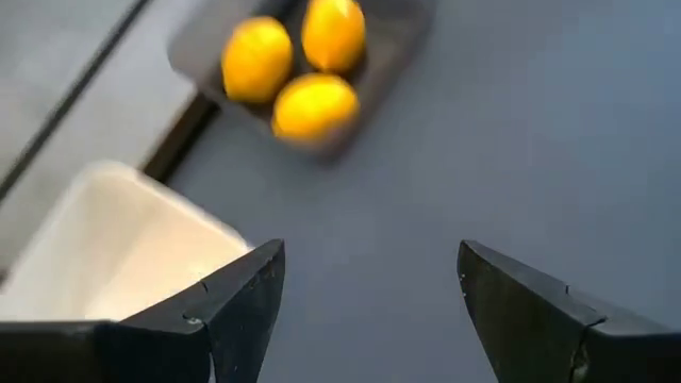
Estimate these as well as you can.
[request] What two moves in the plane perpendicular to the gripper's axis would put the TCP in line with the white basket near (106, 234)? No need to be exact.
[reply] left by 20 centimetres, then down by 7 centimetres
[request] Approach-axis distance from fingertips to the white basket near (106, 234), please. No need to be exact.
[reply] 14 centimetres
